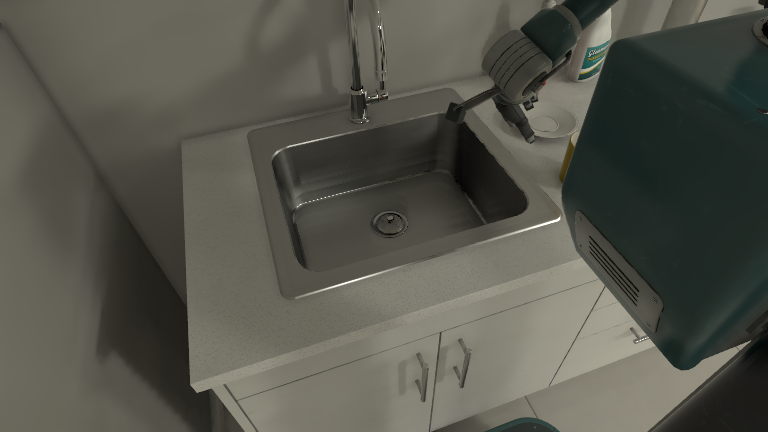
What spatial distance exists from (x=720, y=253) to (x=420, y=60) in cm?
95.0

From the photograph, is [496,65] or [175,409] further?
[175,409]

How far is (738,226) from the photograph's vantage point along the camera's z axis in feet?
0.81

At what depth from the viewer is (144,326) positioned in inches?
41.81

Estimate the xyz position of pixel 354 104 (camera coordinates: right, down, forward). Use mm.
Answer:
(-69, -259, 1032)

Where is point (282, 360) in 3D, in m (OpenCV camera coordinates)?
(-0.154, 0.219, 0.673)

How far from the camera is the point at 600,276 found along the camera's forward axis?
0.41 metres

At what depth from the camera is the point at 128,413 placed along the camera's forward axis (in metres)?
0.87

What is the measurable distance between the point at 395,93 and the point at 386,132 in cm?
14.4

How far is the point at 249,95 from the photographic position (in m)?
1.03

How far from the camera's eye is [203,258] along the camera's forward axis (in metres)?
0.80

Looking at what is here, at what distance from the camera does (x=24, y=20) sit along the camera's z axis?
0.79 meters

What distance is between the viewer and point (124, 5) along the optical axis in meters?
0.83

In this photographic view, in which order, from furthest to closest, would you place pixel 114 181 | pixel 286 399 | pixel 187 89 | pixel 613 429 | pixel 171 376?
1. pixel 613 429
2. pixel 171 376
3. pixel 114 181
4. pixel 187 89
5. pixel 286 399

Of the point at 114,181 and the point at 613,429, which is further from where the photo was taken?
the point at 613,429

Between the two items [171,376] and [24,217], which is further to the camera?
[171,376]

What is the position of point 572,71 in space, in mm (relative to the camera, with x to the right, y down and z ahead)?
(486, -373, 1145)

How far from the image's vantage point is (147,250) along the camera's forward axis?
1.23m

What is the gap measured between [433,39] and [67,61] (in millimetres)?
779

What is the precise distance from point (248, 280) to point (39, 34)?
60.1 centimetres

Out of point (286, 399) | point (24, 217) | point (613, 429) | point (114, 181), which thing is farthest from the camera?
point (613, 429)

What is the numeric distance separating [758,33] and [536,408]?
56.38 inches

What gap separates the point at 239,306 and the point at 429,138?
25.07 inches
